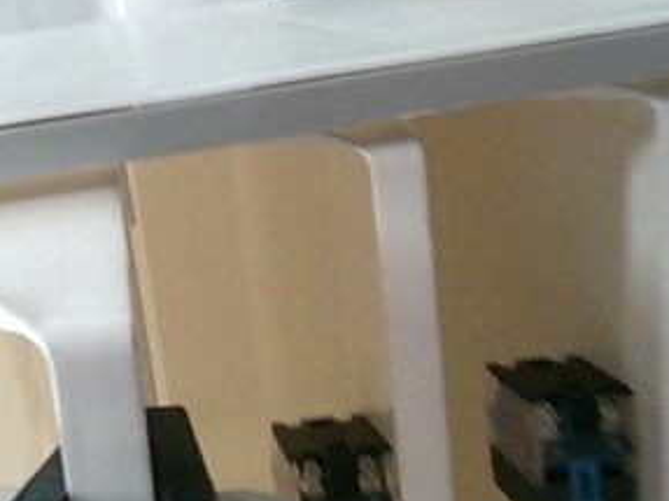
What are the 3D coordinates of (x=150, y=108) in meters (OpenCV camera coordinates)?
(-0.036, -0.028, 0.174)

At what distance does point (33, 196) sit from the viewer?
7.22 inches

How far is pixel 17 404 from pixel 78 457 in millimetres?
201

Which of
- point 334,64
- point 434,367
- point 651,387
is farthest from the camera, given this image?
point 651,387

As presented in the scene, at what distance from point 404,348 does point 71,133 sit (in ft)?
0.303

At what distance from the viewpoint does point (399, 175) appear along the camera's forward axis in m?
0.201

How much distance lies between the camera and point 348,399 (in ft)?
0.953

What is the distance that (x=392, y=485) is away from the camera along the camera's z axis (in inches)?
10.17

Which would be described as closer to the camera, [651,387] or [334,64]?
[334,64]

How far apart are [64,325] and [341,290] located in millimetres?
123

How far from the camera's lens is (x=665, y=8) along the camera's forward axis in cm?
20.9

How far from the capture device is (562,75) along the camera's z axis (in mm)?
195

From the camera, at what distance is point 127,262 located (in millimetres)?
157

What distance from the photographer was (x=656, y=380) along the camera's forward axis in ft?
0.815

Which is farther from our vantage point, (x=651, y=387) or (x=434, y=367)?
(x=651, y=387)

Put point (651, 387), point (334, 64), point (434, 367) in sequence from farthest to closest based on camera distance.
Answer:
point (651, 387) → point (434, 367) → point (334, 64)

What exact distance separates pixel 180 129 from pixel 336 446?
0.413ft

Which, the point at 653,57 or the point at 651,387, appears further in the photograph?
the point at 651,387

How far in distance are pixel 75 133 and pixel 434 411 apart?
107 mm

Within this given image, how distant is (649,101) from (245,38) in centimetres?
11.7

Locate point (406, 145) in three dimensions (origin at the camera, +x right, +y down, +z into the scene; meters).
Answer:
(0.015, -0.023, 0.199)

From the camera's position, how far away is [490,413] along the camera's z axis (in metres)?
0.290

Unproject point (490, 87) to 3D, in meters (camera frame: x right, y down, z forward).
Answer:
(0.032, -0.034, 0.192)
